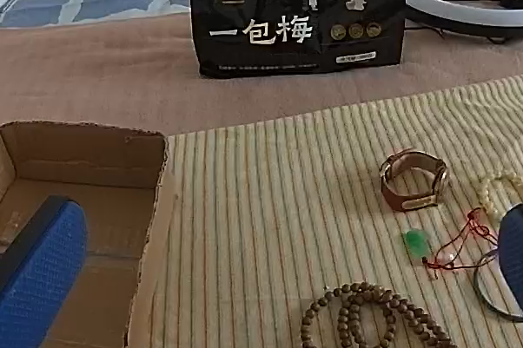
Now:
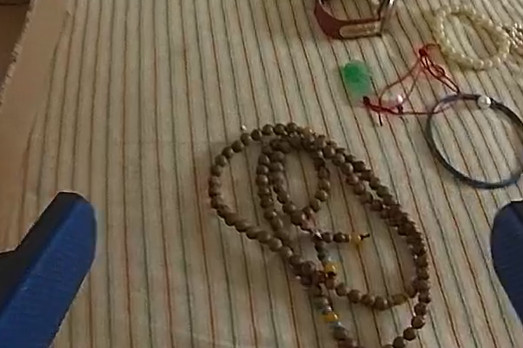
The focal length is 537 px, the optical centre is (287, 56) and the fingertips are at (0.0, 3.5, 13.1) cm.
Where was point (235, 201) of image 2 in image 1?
[322, 343]
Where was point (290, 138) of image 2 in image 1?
[364, 294]
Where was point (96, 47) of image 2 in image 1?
[204, 224]
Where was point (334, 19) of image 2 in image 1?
[397, 195]
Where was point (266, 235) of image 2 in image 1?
out of view
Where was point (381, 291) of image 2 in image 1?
out of view
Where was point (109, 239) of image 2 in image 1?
out of view
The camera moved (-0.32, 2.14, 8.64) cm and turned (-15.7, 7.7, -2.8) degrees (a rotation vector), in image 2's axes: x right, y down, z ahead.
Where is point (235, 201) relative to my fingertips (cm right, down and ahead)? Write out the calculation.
In image 1: (322, 343)
Lens distortion: too large to triangulate
Estimated depth ≈ 26.6 cm
Right of the camera ≈ -2.6 cm
Down from the camera ≈ 7.4 cm
Offset = (right, down, depth) - fingertips = (-2.6, 7.4, 26.6) - (0.0, 3.5, 13.1) = (-2.6, 3.9, 13.5) cm
Would closing now pinch that exact spot? no
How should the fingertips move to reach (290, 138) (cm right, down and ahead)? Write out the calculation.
In image 1: (364, 294)
Lens distortion: too large to triangulate
Estimated depth ≈ 29.1 cm
Right of the camera = (x - centre x) · depth / focal length = (290 - 287) · 29.1 / 537 = 0.2 cm
Down from the camera = (y - centre y) · depth / focal length = (138 - 56) · 29.1 / 537 = 4.4 cm
Offset = (right, down, depth) - fingertips = (0.2, 4.4, 29.1) - (0.0, 3.5, 13.1) = (0.2, 0.9, 16.0) cm
Would closing now pinch that exact spot? no
